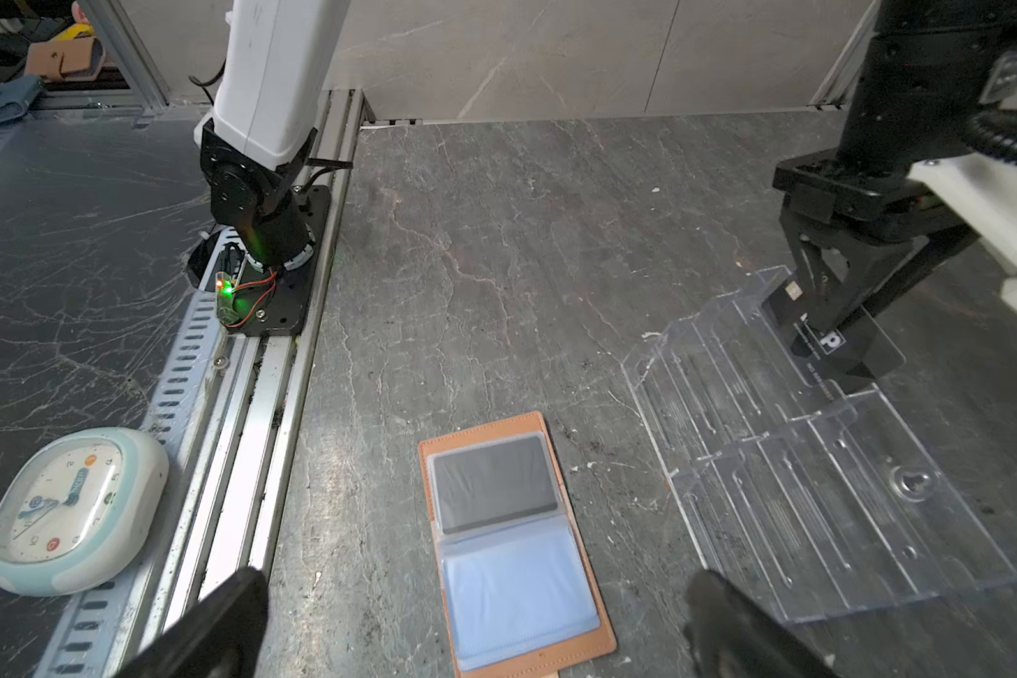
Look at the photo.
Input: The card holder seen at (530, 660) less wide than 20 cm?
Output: Yes
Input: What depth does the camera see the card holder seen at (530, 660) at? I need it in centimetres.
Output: The card holder seen at (530, 660) sits about 27.1 cm away.
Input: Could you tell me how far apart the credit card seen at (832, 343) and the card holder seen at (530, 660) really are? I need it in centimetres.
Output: approx 27.5 cm
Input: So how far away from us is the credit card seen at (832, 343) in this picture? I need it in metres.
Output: Looks like 0.283 m.
